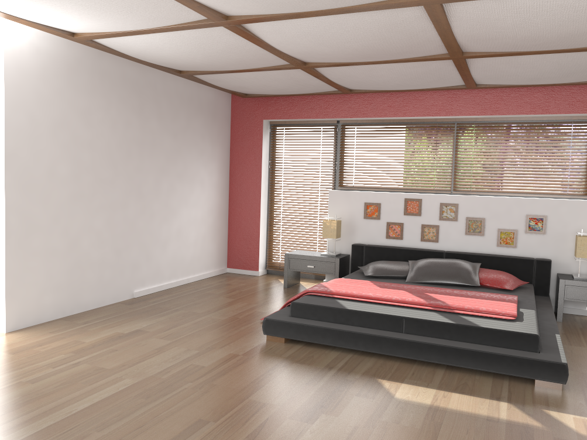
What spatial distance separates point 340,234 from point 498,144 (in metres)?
2.11

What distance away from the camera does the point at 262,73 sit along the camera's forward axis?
521 centimetres

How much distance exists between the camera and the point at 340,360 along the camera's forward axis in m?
3.77

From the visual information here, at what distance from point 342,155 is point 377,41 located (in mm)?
2922

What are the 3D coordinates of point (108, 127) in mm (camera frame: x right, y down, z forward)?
(-1794, -900, 5041)

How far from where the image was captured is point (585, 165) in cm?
557

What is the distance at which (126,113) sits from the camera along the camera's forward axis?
17.2ft

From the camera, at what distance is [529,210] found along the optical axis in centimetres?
557

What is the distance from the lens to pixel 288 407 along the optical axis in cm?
295

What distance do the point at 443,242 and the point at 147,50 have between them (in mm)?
3750

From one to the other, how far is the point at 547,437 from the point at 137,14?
11.4 feet

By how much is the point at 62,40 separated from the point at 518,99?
4604 millimetres

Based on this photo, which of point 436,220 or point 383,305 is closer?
point 383,305

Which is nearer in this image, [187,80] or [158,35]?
[158,35]

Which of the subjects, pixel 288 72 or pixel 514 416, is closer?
pixel 514 416

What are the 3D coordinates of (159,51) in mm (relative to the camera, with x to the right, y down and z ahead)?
(-1122, -1409, 4349)

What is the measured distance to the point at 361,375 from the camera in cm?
348

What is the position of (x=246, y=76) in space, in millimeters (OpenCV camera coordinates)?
(-487, -1476, 5333)

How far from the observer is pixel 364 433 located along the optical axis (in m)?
2.67

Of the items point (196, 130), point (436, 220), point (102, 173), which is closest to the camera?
point (102, 173)

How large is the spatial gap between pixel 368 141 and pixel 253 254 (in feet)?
7.07

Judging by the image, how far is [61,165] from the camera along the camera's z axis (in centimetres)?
455

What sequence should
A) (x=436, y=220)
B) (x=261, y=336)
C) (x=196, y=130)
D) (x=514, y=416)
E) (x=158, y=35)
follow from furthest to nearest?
(x=196, y=130) > (x=436, y=220) > (x=261, y=336) > (x=158, y=35) > (x=514, y=416)
